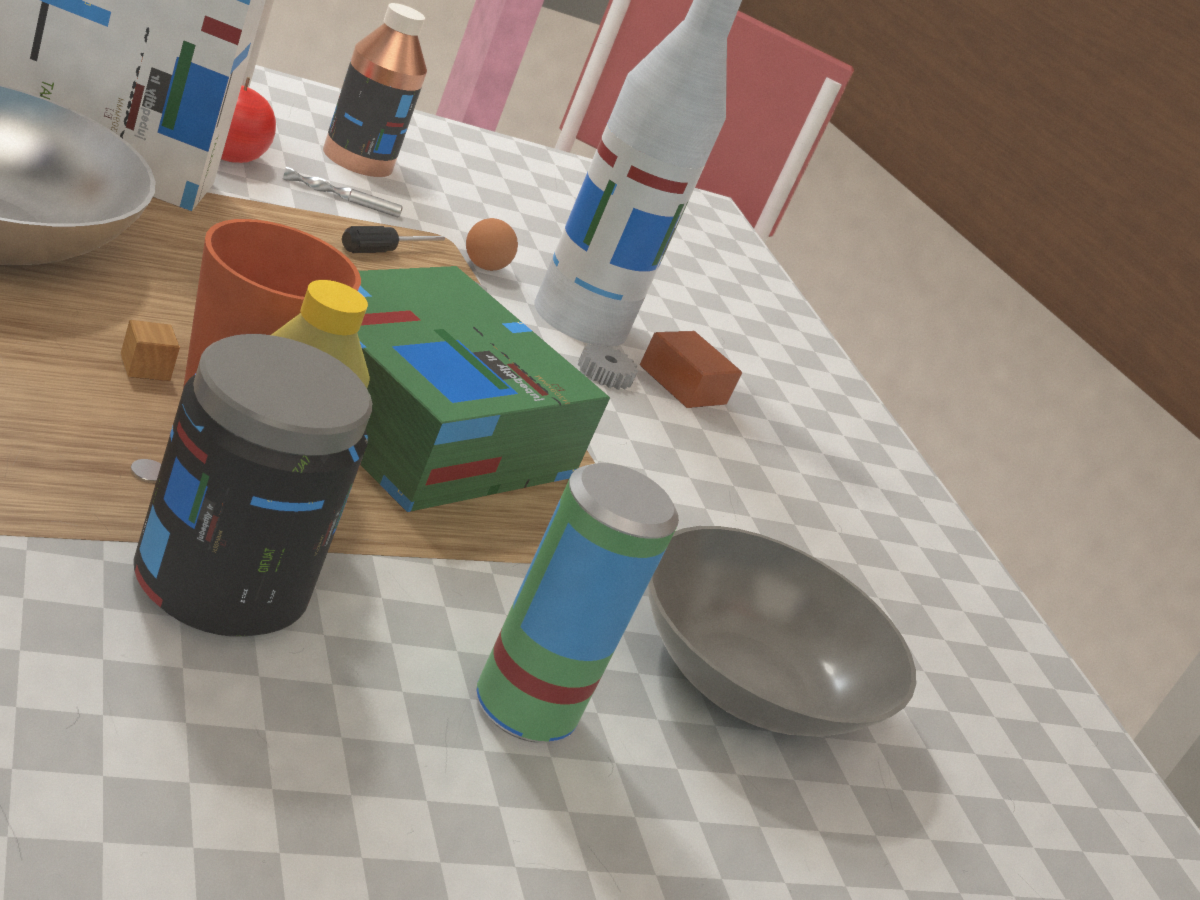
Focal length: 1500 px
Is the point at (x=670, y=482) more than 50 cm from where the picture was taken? Yes
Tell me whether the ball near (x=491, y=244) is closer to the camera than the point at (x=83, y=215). No
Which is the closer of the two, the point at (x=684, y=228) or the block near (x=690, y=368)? That's the block near (x=690, y=368).
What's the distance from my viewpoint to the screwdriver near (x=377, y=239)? 109.2 cm or so.
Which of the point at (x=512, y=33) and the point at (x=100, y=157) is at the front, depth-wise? Looks like the point at (x=100, y=157).
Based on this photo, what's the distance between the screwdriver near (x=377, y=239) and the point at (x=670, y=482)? 29.1 cm or so.
